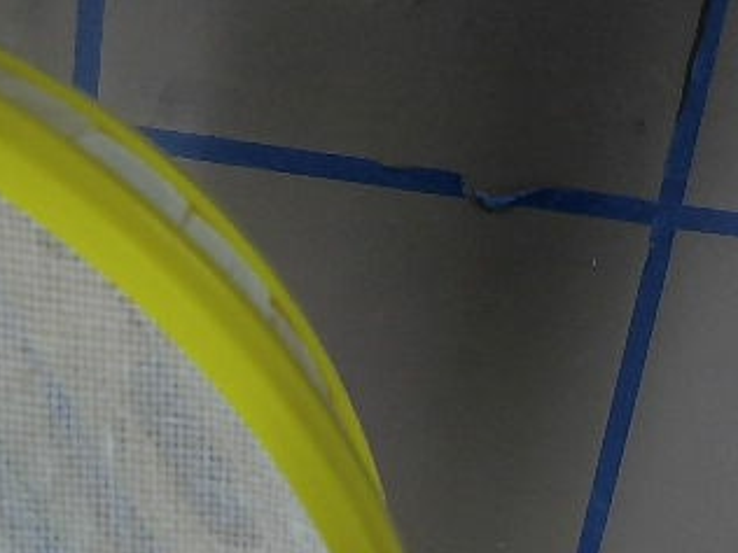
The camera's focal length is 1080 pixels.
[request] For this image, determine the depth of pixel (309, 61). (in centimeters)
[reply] Depth: 42.8 centimeters.
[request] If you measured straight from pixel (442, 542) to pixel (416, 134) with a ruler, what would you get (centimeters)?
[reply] Close to 17.9 centimeters.
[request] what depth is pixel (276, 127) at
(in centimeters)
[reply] Roughly 43.2 centimeters from the viewpoint.
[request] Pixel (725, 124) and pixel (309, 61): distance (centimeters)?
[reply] Close to 16.7 centimeters.
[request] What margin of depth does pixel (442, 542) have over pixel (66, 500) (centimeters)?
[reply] Roughly 30.3 centimeters.
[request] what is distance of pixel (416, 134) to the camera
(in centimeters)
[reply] Close to 43.5 centimeters.
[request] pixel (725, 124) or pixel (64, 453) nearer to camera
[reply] Pixel (64, 453) is nearer the lens.
